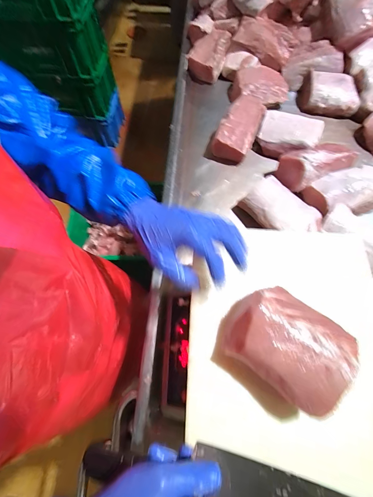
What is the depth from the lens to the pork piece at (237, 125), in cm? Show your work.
Edge pixels: (254, 97), (223, 161)
Actual size across the line of sight ≈ 20.0 cm
Apparent size = sqrt((254 - 223)^2 + (161 - 97)^2) = 71 px
Focal length ≈ 240 px
Distance from the camera = focal length * actual size / apparent size = 240 * 20.0 / 71 = 67.6 cm
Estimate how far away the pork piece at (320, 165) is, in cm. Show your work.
Edge pixels: (277, 180), (345, 146)
Actual size across the line of sight ≈ 19.0 cm
Apparent size = sqrt((345 - 277)^2 + (180 - 146)^2) = 76 px
Distance from the camera = focal length * actual size / apparent size = 240 * 19.0 / 76 = 60.0 cm
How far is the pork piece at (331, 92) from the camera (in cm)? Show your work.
Edge pixels: (296, 99), (360, 99)
Actual size across the line of sight ≈ 19.3 cm
Apparent size = 360 - 296 = 64 px
Distance from the camera = focal length * actual size / apparent size = 240 * 19.3 / 64 = 72.4 cm
